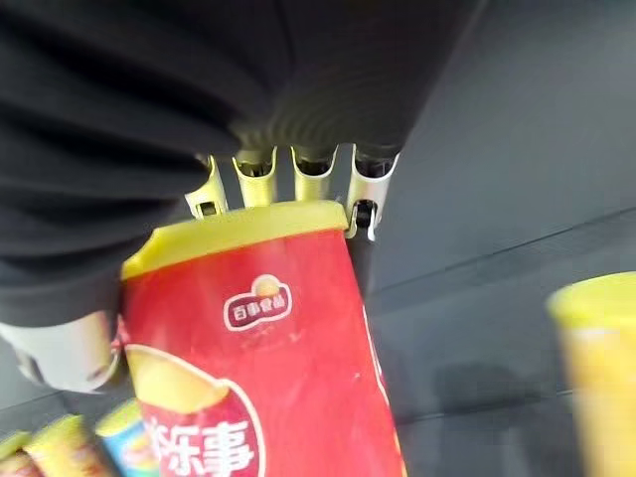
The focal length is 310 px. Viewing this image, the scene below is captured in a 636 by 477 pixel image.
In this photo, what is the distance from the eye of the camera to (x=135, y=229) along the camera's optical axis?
0.064 m

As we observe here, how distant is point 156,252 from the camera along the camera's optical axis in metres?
0.091

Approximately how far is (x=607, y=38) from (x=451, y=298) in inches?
12.55

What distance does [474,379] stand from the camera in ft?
1.448

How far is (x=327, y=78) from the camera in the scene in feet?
0.208

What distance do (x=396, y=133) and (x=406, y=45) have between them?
0.031 m

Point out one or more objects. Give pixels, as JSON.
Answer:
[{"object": "red can", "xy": [268, 377]}]

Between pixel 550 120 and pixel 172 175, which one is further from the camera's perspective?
pixel 550 120

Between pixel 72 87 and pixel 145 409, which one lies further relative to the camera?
pixel 145 409

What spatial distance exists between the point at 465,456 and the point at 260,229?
0.359 m

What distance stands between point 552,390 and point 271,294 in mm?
421

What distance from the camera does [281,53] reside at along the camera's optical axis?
5.5 cm

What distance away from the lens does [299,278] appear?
9.9 centimetres

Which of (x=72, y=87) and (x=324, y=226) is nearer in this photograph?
(x=72, y=87)

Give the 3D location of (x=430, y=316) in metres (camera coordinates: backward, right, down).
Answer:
(-0.441, 0.181, 0.086)

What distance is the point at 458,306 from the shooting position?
42.6 cm

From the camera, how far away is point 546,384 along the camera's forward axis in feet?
1.198

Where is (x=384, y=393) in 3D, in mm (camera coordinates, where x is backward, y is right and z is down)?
(-114, 30, 50)
